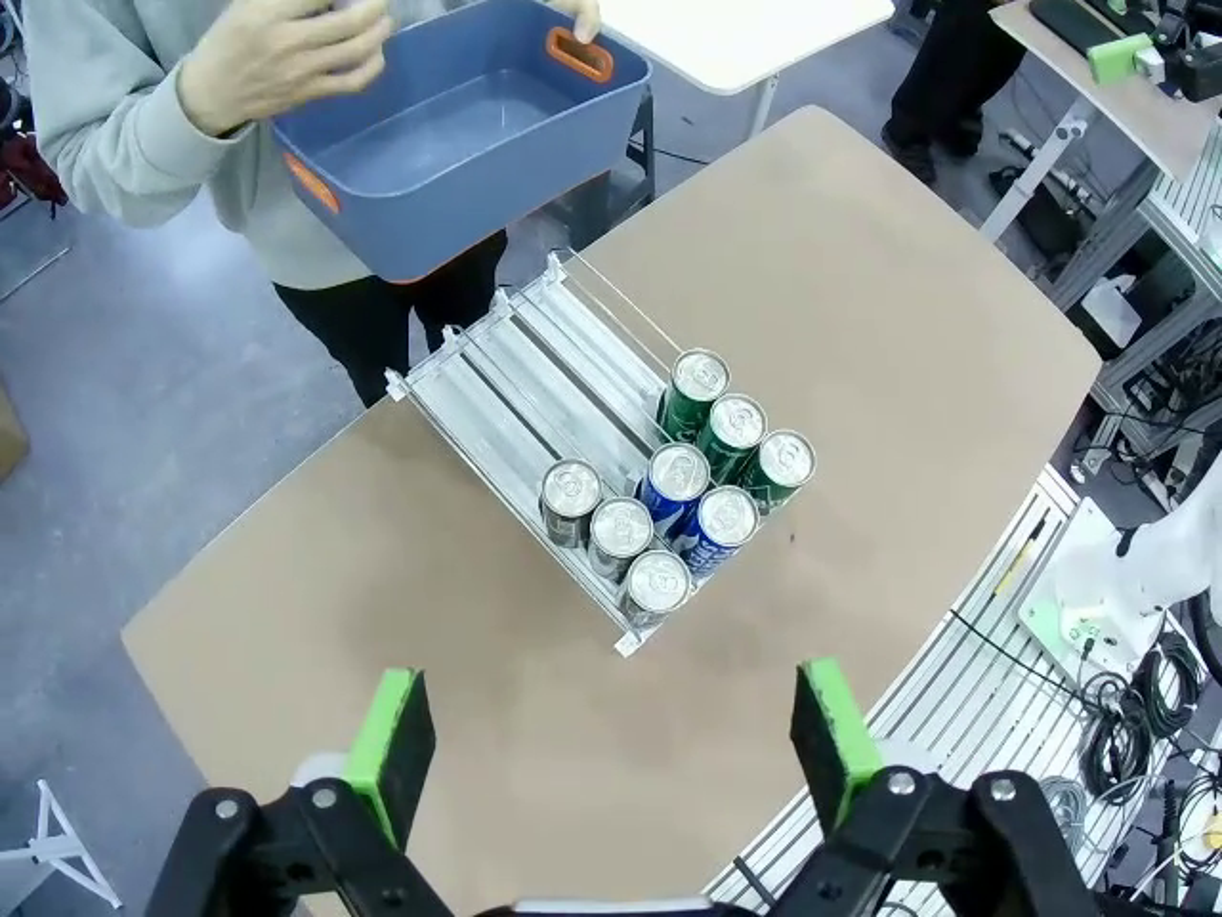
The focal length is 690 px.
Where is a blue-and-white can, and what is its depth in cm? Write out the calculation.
Pixel: (722, 524)
Endpoints: (697, 511), (736, 550)
Size in pixels = sqrt((736 - 697)**2 + (550 - 511)**2) = 55 px
Physical size ~ 4.5 cm
Distance from the camera = focal length * physical size / size in pixels = 690 * 4.5 / 55 = 56.5 cm
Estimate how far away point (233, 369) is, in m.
1.674
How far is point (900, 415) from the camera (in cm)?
76.3
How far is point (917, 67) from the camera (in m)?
1.834
